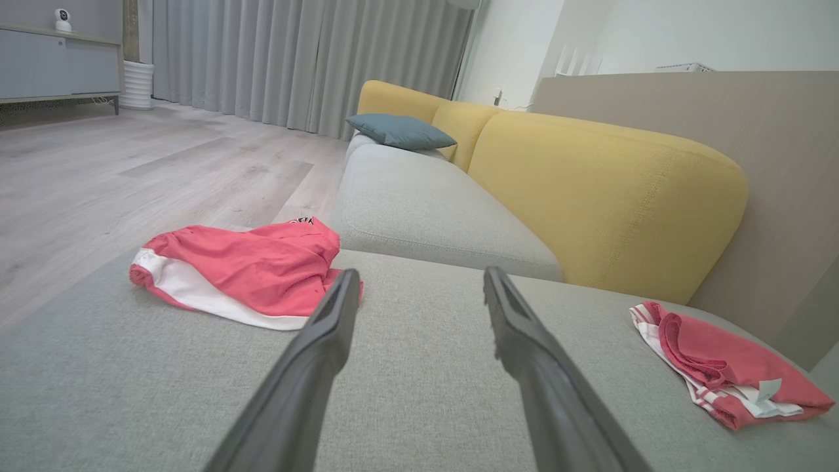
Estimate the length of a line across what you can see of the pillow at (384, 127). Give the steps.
Actual size ≈ 64.0 cm
Edges: (346, 120), (455, 142)
Apparent size = √((455 − 346)² + (142 − 120)²) = 111 px
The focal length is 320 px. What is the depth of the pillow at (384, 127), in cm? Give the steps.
Depth = focal length × actual size / apparent size = 320 × 64.0 / 111 = 184.5 cm
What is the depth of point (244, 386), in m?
0.24
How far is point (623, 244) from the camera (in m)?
0.71
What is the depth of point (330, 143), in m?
3.25
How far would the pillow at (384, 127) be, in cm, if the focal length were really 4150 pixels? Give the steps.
Depth = focal length × actual size / apparent size = 4150 × 64.0 / 111 = 2392.8 cm
